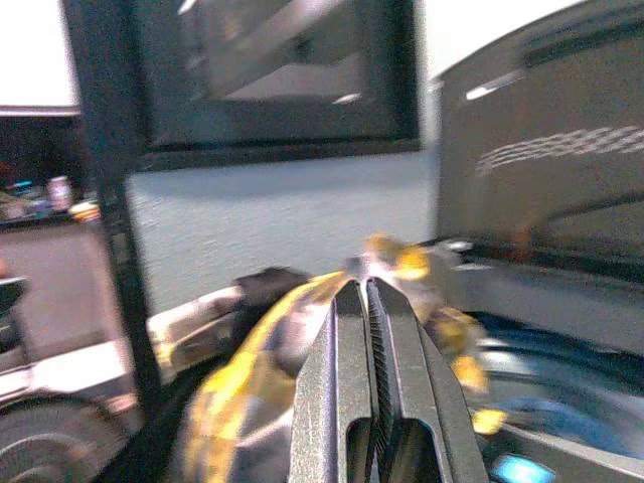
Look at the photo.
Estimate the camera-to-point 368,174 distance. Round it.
31 inches
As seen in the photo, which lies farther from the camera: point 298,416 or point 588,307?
point 588,307
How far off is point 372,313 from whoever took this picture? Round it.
4 inches
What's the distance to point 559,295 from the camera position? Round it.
19 inches
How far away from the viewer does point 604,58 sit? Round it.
17 inches
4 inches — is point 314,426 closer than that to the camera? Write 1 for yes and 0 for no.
1
